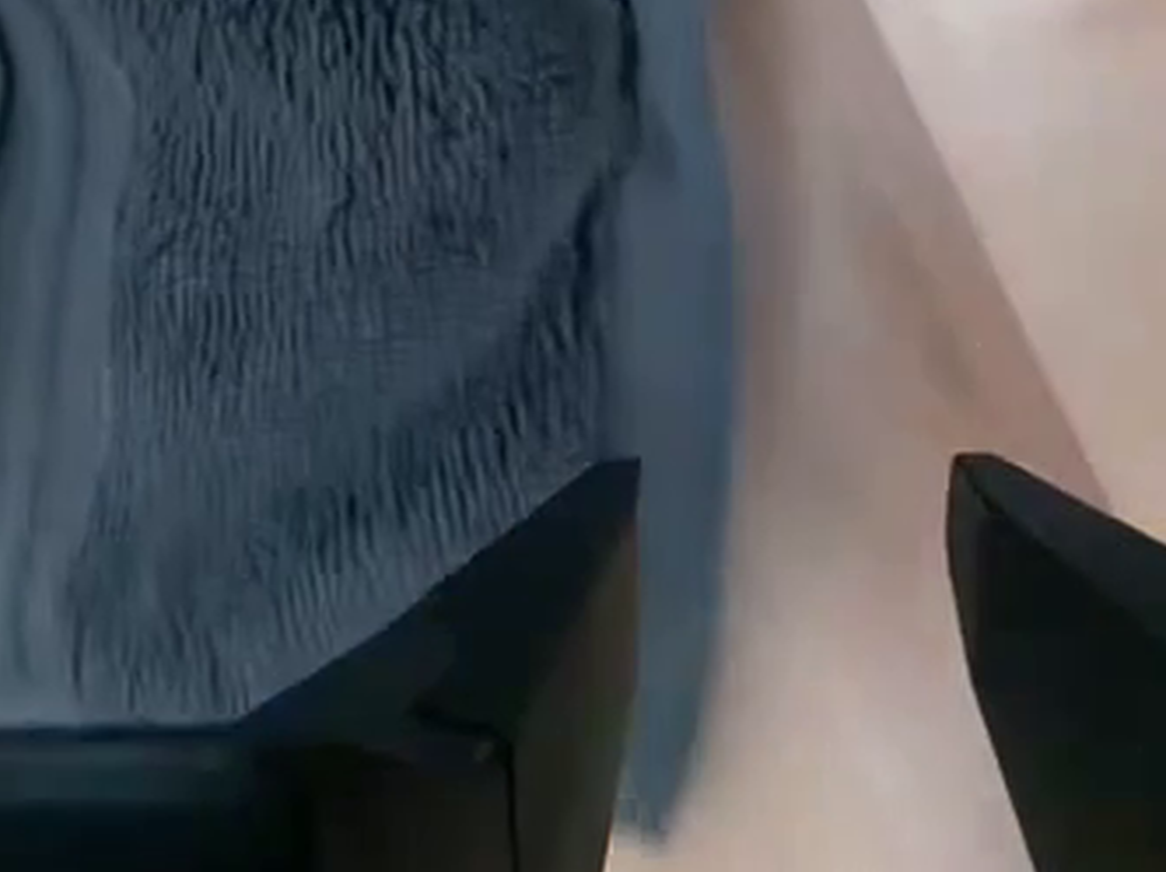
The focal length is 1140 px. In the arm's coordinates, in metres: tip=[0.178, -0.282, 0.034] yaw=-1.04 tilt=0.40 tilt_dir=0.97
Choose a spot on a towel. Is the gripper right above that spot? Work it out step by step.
Towel: pixel (117, 145)
Where the gripper would land: (840, 464)
Gap right in the picture ~ -0.101 m
Gap up in the picture ~ 0.045 m
Picture right, in the arm's axes = (cos(yaw), sin(yaw)) = (cos(-1.04), sin(-1.04)) = (0.506, -0.862)
Picture up, in the arm's axes = (-sin(yaw), cos(yaw)) = (0.862, 0.506)
Move = gap right * picture right + gap up * picture up = -0.101 * (0.506, -0.862) + 0.045 * (0.862, 0.506) = (-0.012, 0.110) m
New position = tip + move = (0.178, -0.282) + (-0.012, 0.110) = (0.166, -0.172) m
Length of the move = sqrt((-0.012)**2 + 0.110**2) = 0.111 m
Lined up (within 0.02 m)? 0.111 >= 0.02, so no
